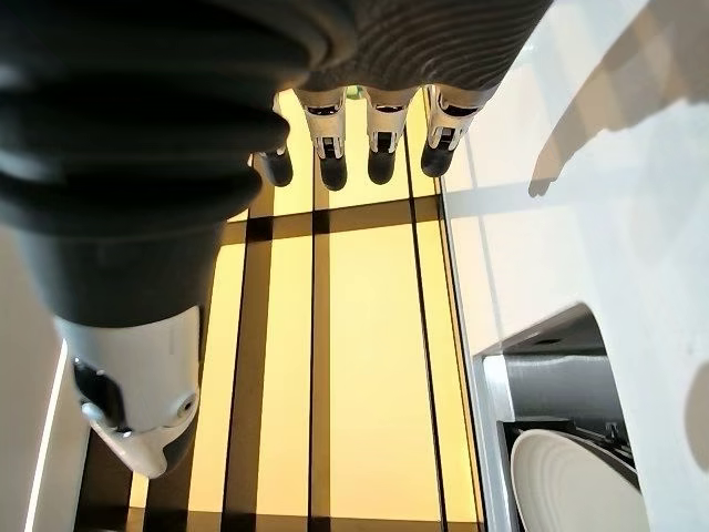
camera proximity point (x=326, y=65) vs point (x=55, y=124) = Point (x=55, y=124)
camera proximity point (x=166, y=297) vs point (x=452, y=285) = Point (x=166, y=297)
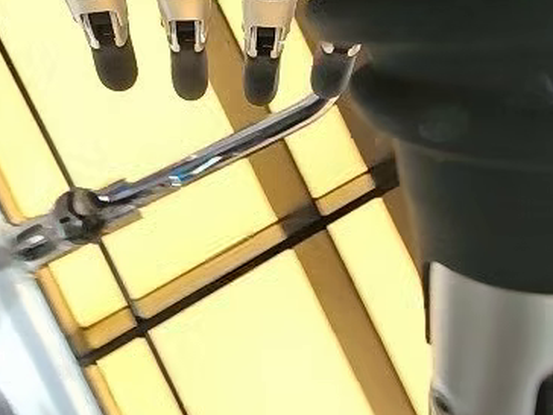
camera proximity point (x=479, y=239) vs point (x=266, y=143) = Point (x=479, y=239)
camera proximity point (x=458, y=391) vs point (x=426, y=58) = Point (x=426, y=58)
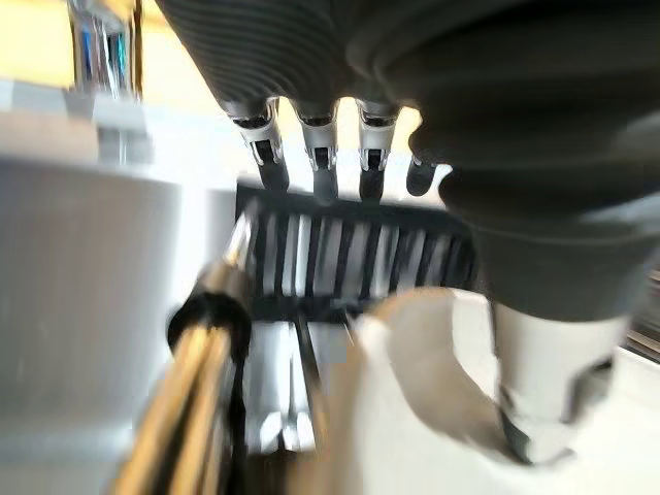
camera proximity point (x=571, y=210) vs point (x=563, y=394) = Point (x=571, y=210)
